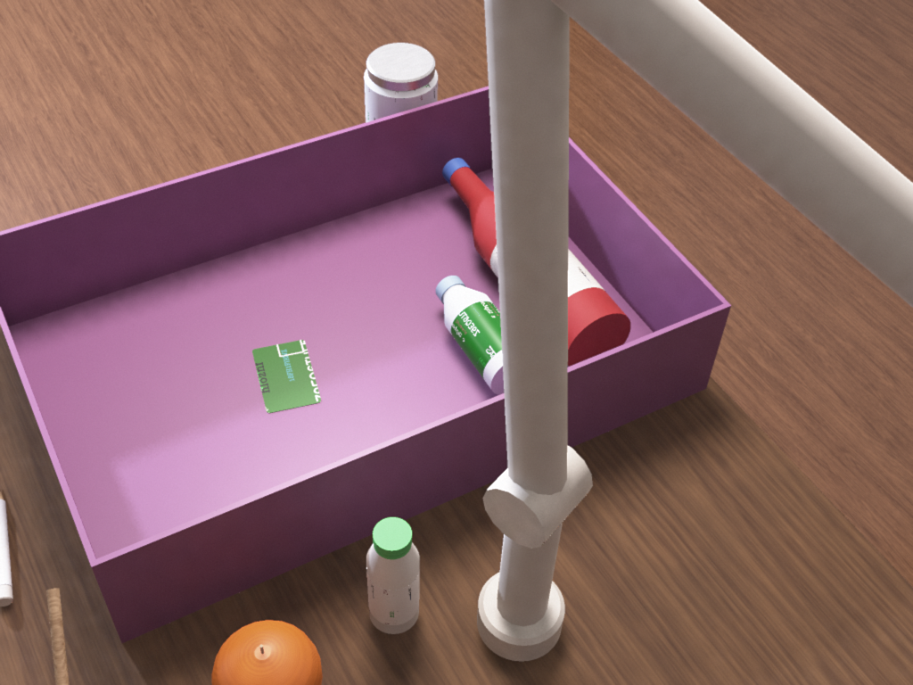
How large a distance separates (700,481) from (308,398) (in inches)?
15.14

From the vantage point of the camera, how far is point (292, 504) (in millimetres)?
916

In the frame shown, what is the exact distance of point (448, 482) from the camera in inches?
39.83

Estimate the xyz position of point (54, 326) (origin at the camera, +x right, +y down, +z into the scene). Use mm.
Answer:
(-413, -16, 1161)

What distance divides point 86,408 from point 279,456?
0.20 metres

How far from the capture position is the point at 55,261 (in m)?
1.13

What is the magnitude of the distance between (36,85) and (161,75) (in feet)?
0.98

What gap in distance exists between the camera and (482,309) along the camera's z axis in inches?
44.22

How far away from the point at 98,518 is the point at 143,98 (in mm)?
1901

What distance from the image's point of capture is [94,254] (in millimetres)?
1152

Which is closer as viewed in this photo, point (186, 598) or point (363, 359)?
point (186, 598)

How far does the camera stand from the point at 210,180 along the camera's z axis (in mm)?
1160

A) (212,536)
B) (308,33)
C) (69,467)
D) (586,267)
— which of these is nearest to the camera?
(212,536)

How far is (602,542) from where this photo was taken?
101.0 centimetres

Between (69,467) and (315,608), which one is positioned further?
(69,467)

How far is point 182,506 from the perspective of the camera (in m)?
1.02

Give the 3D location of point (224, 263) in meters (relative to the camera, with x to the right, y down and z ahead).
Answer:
(-0.253, -0.086, 1.231)

